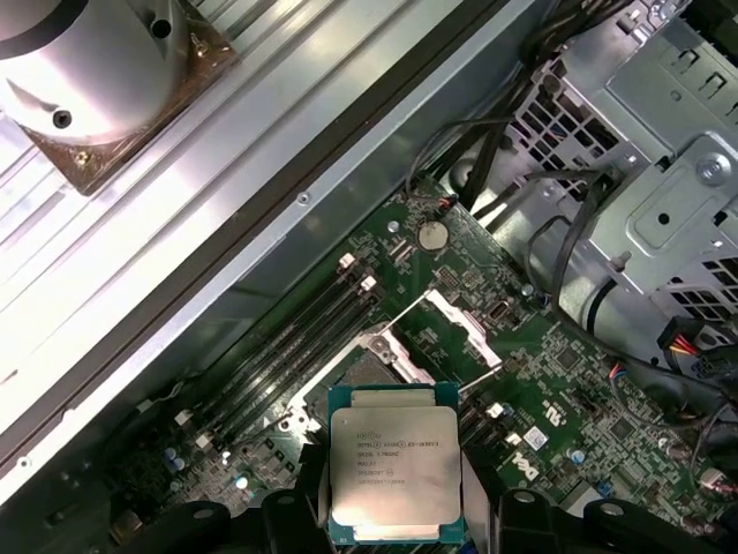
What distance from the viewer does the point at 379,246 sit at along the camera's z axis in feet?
1.032

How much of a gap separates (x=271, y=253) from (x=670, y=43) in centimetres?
23.3

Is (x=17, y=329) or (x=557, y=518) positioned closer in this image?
(x=557, y=518)

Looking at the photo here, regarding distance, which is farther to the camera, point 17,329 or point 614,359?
point 17,329

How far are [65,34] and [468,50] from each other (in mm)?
228

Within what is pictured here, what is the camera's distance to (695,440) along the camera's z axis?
29.8 centimetres

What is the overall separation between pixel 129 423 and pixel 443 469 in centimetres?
19.8

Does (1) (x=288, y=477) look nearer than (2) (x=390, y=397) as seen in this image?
No

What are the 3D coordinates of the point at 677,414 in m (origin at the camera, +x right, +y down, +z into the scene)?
(0.206, 0.088, 0.301)

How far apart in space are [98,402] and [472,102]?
0.840 feet

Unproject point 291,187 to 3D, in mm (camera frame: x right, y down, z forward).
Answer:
(-28, -35, 166)

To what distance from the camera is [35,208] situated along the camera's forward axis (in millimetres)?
331

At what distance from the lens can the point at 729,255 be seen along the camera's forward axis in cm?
24.0

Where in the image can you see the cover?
(464, 329)

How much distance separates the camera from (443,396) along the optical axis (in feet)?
0.541

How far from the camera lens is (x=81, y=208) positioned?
13.02 inches

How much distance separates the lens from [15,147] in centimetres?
33.2

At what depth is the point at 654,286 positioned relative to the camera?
0.229m
